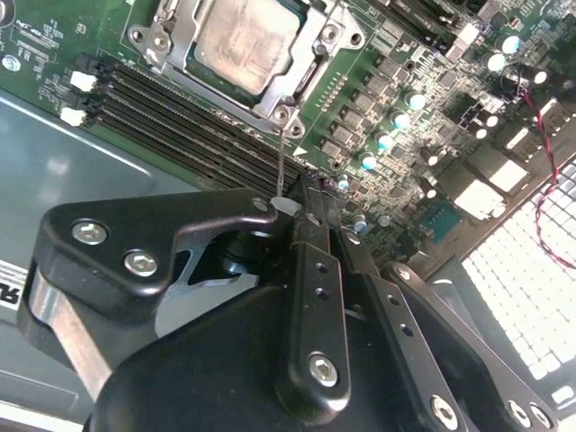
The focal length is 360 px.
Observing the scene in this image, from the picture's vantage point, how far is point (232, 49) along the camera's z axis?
17.3 centimetres

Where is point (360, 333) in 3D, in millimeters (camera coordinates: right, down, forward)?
(18, 28, 84)

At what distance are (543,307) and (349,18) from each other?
160 millimetres

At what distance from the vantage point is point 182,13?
167 millimetres

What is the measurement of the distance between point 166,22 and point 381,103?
11.7cm

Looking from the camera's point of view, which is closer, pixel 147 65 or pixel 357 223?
pixel 147 65

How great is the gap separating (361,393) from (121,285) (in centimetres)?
4.9

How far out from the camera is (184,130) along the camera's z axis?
0.202 meters

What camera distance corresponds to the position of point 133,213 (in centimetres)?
8.1

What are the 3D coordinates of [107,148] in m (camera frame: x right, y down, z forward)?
(-0.102, -0.037, 0.203)

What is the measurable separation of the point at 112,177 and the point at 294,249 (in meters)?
0.154

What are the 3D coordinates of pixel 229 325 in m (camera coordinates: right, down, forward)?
(-0.011, 0.022, 0.071)

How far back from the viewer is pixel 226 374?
0.061 meters

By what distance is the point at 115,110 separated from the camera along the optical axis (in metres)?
0.194

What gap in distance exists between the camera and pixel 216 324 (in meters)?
0.070

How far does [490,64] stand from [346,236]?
0.128 meters

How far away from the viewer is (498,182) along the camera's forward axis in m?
0.189

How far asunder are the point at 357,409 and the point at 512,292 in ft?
0.468

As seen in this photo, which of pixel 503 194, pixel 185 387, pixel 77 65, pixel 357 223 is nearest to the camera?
pixel 185 387

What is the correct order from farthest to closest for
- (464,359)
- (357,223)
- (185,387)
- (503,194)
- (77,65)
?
(357,223)
(503,194)
(77,65)
(464,359)
(185,387)

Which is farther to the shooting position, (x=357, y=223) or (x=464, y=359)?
(x=357, y=223)

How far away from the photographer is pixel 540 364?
0.146 m

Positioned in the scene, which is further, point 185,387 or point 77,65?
point 77,65
